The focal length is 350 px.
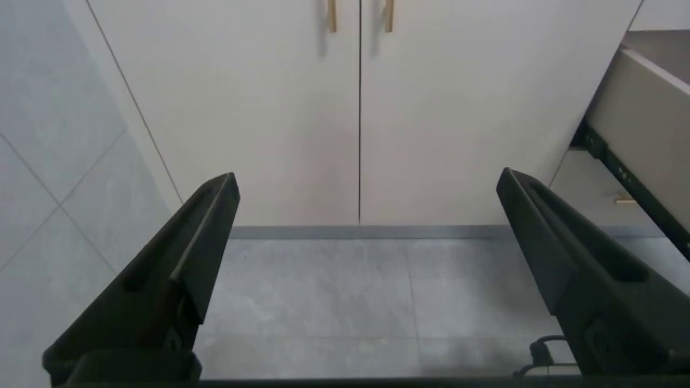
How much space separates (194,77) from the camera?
1.716ft

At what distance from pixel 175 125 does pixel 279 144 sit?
174 mm

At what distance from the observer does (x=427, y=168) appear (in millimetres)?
658

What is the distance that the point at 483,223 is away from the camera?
771 millimetres

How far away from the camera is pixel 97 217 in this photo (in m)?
0.504

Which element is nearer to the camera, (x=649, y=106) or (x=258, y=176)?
(x=649, y=106)

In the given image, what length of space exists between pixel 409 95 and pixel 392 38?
0.094 meters

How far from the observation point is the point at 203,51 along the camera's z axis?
1.626ft

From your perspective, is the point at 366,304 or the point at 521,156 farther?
the point at 366,304

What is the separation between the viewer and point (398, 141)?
612 millimetres

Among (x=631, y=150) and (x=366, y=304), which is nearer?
(x=631, y=150)

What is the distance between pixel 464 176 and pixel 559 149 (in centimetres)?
17.0

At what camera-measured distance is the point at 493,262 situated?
0.847m

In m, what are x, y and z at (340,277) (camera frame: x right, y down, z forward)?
(-0.006, 0.188, 0.828)

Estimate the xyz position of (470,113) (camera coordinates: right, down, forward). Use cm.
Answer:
(20.9, -13.8, 57.4)

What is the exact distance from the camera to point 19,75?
389 mm

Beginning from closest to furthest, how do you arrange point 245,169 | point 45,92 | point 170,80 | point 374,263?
point 45,92 → point 170,80 → point 245,169 → point 374,263

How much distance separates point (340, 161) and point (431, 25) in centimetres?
26.9

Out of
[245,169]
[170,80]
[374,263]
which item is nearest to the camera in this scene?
[170,80]

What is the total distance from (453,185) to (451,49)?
10.93 inches

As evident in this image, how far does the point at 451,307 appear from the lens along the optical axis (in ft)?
2.534

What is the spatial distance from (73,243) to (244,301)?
0.397 metres

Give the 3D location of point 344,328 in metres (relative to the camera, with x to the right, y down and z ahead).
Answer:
(0.003, 0.277, 0.745)
